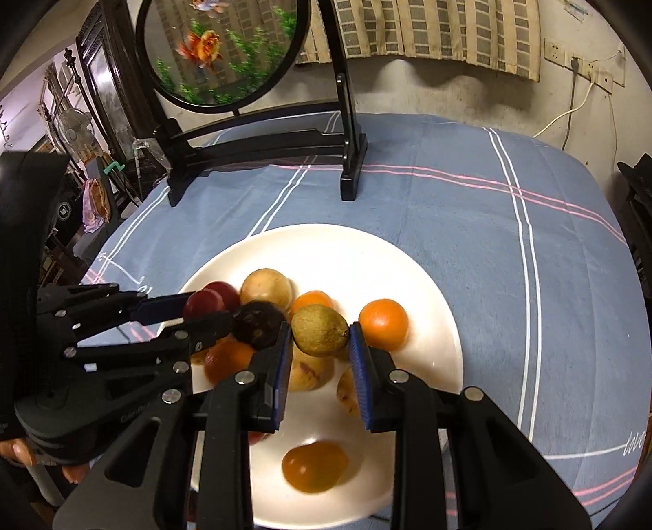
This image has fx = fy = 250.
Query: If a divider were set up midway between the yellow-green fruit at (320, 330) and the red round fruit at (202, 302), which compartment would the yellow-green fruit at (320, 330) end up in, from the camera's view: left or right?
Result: right
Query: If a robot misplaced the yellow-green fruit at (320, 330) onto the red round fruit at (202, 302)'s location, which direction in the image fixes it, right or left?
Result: right
